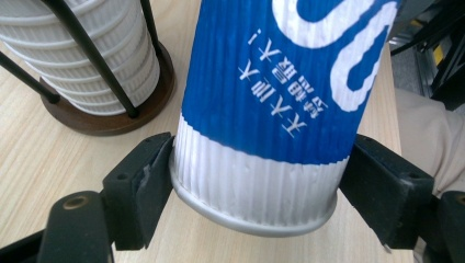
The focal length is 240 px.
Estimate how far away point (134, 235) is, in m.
0.067
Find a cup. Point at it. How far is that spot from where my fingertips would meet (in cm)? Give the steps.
Where the fingertips would meet: pixel (253, 147), depth ≈ 11.4 cm
Cup: pixel (286, 54), depth ≈ 5.1 cm
Forward = object depth − fingertip depth = 5.1 − 11.4 = -6.3 cm
Right of the fingertips ≈ 0.2 cm
Down from the fingertips ≈ -2.4 cm
Straight-line distance = √(forward² + right² + down²) = √((-6.3)² + 0.2² + (-2.4)²) = 6.7 cm
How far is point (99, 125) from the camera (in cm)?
18.3
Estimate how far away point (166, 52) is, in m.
0.214
